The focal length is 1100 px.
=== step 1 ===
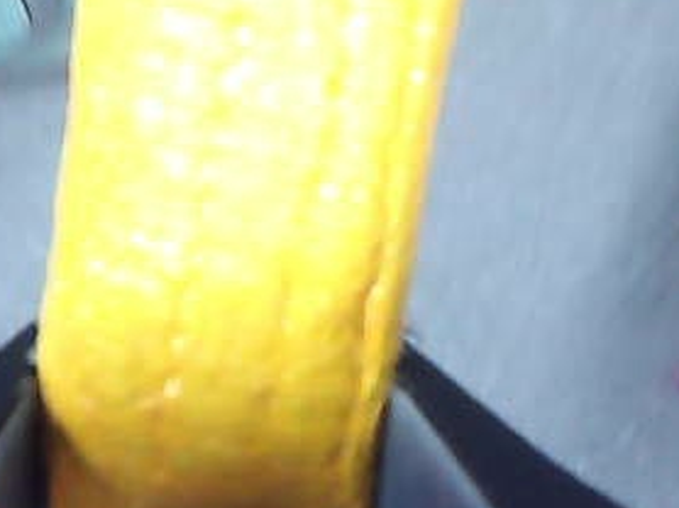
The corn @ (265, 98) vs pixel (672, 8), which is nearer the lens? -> The corn @ (265, 98).
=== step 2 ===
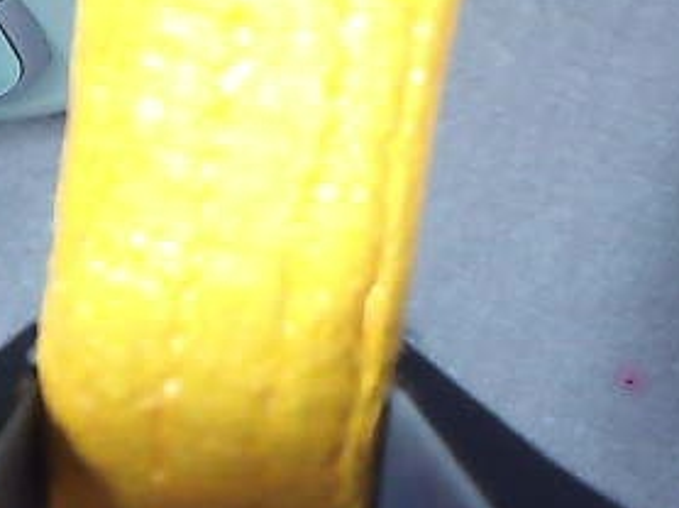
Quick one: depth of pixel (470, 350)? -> Approx. 42.2 centimetres.
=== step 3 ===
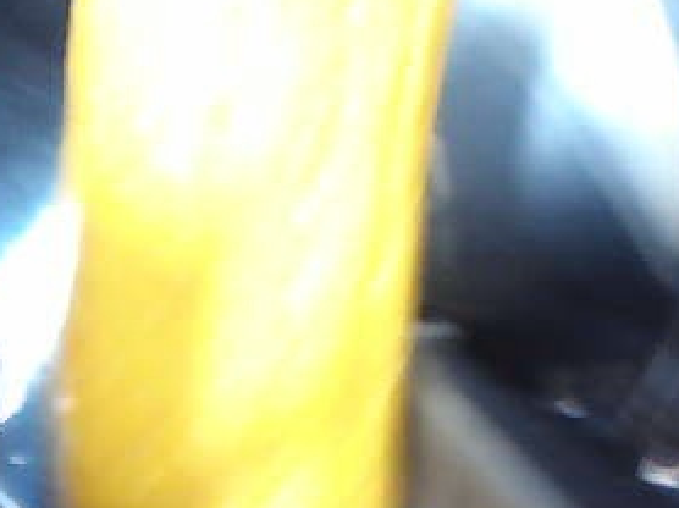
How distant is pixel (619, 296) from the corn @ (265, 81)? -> Approx. 7.9 centimetres.
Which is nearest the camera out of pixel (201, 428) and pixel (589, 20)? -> Pixel (201, 428).
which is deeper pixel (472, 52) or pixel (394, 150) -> Pixel (472, 52).
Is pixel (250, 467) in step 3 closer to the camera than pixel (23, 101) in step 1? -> Yes.
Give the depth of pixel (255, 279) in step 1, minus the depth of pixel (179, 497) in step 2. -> 2.2 centimetres.
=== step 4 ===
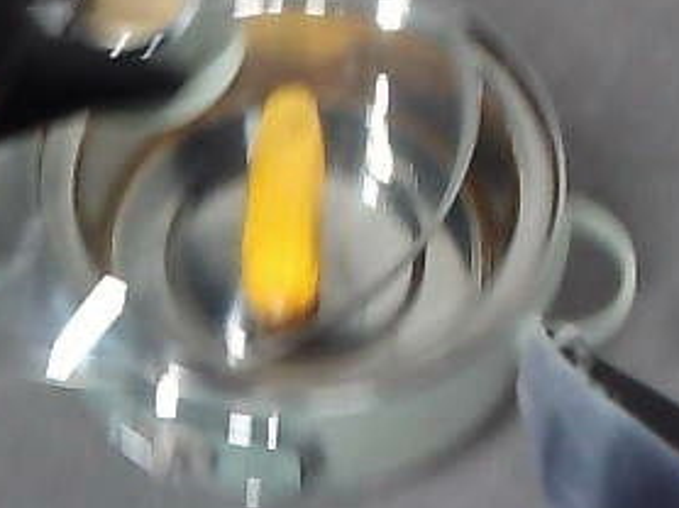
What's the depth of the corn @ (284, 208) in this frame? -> Approx. 53.1 centimetres.
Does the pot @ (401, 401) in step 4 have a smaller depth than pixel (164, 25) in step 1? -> No.
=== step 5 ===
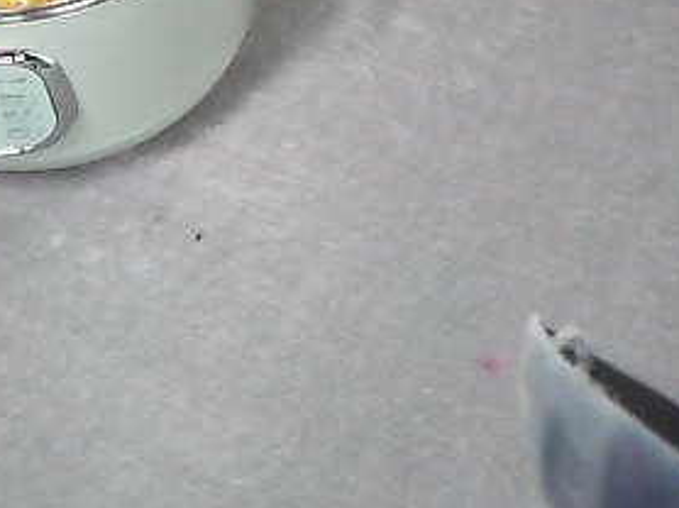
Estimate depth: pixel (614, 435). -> Approx. 11.6 centimetres.
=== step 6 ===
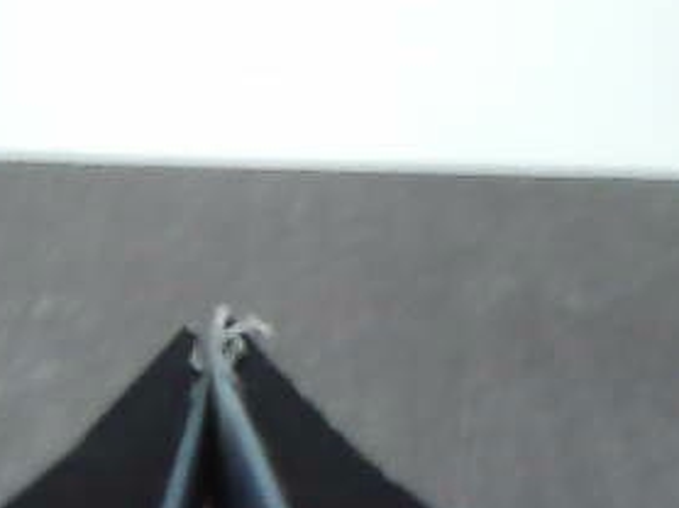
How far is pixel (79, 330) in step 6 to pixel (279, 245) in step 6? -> Approx. 16.5 centimetres.
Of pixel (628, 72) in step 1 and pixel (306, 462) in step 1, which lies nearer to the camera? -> Pixel (306, 462) in step 1.
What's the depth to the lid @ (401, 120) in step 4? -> Approx. 55.9 centimetres.
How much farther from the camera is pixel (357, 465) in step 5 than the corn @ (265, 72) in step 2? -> 42.3 centimetres.
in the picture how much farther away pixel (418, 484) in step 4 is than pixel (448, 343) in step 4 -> Approx. 11.0 centimetres.
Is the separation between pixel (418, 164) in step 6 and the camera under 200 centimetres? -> Yes.
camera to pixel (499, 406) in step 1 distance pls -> Approx. 38.0 centimetres.
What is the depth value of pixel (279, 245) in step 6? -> Approx. 78.7 centimetres.
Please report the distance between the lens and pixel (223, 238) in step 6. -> Approx. 78.7 centimetres.
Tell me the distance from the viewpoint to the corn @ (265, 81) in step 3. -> Approx. 10.6 centimetres.
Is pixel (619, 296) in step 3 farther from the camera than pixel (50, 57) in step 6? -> No.
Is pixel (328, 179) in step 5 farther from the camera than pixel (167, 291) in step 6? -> No.
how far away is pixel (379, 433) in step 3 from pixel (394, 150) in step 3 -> Approx. 2.9 centimetres.
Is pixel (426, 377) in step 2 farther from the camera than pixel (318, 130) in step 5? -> No.
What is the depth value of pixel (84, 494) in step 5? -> Approx. 50.0 centimetres.
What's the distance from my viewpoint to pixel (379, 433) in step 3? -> Approx. 11.6 centimetres.
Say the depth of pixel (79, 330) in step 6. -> Approx. 68.9 centimetres.
